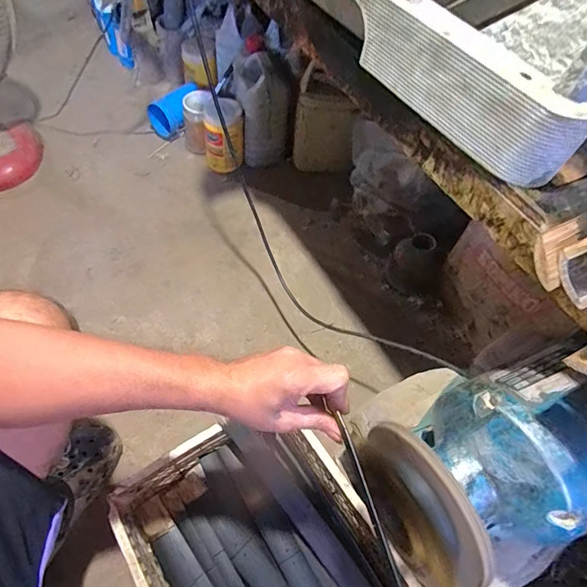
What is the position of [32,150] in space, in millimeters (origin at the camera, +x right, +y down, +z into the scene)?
(-675, -366, 1030)

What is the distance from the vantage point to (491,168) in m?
0.379

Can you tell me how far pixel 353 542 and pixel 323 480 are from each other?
0.096 m

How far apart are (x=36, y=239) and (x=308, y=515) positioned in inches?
33.27

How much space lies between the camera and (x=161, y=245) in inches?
37.28

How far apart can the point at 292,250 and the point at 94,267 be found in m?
0.455

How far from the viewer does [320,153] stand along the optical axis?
1058 millimetres

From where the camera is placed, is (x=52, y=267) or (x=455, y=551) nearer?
(x=455, y=551)

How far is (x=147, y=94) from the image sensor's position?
1.286 meters

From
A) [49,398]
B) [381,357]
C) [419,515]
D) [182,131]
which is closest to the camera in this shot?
[49,398]

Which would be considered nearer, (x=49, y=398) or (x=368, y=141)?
(x=49, y=398)

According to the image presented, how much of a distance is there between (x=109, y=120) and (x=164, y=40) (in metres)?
0.275

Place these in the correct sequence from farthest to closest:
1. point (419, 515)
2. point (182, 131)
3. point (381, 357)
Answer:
point (182, 131), point (381, 357), point (419, 515)

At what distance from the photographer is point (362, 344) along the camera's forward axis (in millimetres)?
853

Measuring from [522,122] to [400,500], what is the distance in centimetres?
30.8

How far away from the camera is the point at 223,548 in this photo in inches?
22.58

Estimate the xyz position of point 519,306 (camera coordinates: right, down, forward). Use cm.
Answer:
(35.5, 2.6, 71.6)

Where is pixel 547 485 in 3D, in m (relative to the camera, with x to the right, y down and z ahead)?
(0.189, 0.146, 0.324)

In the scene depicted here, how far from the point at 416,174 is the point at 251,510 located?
2.145ft

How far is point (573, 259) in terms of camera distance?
0.313 metres

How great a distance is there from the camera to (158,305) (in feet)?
2.841

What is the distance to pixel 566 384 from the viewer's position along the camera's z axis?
366 millimetres

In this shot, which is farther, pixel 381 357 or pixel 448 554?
pixel 381 357
